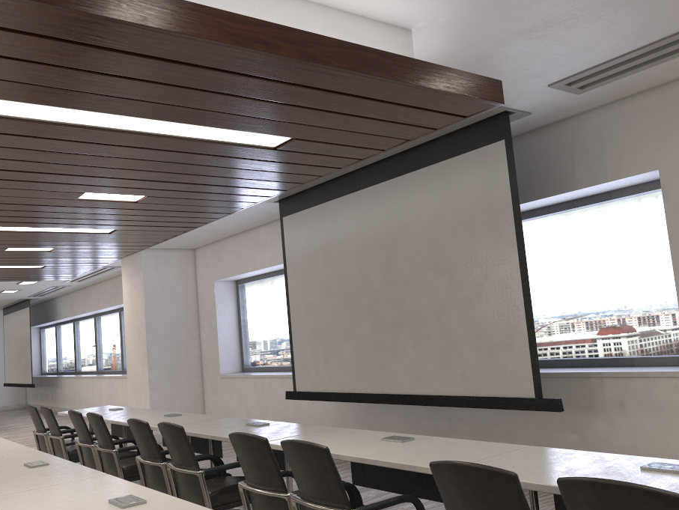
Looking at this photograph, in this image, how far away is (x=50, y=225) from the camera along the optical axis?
214 inches

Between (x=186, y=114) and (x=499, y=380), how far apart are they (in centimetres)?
316

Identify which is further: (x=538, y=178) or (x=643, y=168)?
(x=538, y=178)

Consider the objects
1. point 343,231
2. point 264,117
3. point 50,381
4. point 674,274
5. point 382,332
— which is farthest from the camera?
point 50,381

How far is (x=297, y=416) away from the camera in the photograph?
8351 millimetres

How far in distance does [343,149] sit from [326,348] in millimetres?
3286

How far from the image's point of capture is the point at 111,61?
2.47 metres

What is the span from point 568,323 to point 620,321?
0.49 m

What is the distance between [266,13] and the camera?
292 cm

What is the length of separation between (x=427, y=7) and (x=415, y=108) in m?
0.49

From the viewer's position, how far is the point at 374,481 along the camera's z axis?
4.02m

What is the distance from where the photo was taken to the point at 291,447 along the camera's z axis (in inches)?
119

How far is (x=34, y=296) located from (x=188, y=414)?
11931 millimetres

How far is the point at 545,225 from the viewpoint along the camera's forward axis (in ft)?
19.5

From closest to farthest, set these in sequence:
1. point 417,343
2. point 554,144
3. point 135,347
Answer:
point 554,144, point 417,343, point 135,347

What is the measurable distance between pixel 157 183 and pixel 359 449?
2.16 m

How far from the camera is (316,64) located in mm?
2654

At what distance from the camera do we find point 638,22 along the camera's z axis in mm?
3611

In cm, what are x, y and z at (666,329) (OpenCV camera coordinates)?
(252, 57, 507)

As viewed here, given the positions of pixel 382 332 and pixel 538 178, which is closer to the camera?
pixel 538 178

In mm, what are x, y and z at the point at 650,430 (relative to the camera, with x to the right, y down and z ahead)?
(2237, 1258, 4732)

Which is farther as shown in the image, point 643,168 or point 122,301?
point 122,301

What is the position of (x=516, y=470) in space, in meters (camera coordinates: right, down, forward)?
(0.71, 0.87, 2.66)
